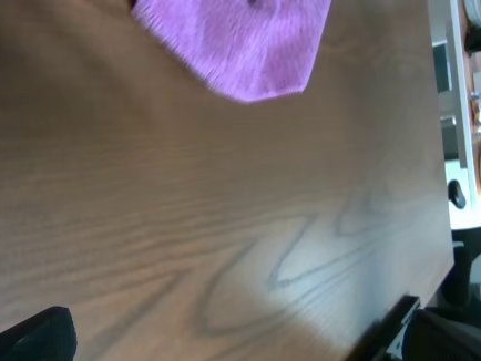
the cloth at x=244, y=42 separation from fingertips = 28.1 centimeters
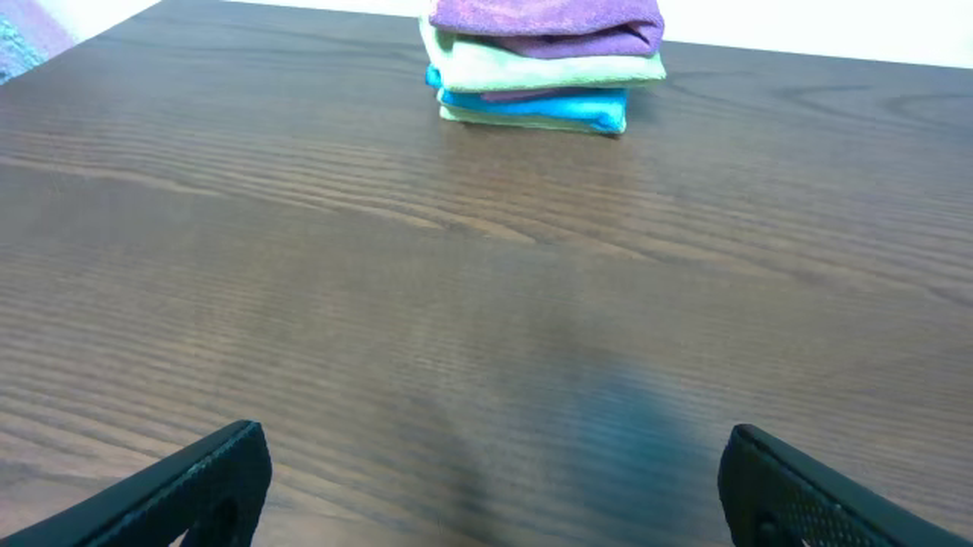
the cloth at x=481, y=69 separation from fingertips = 30.7 centimeters
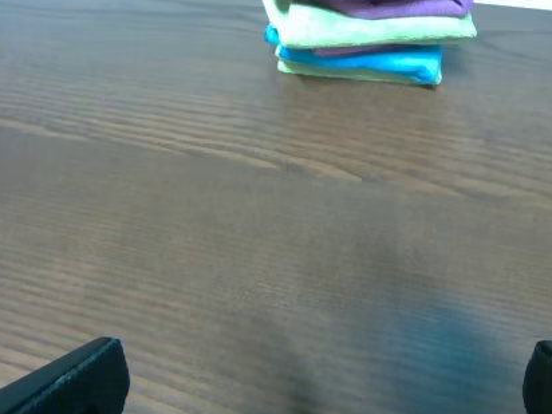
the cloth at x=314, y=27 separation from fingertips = 30.7 centimeters
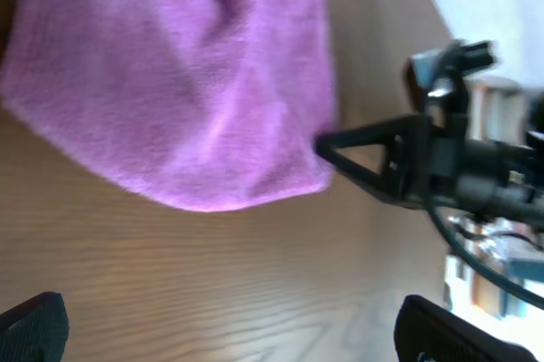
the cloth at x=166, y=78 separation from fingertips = 15.5 centimeters
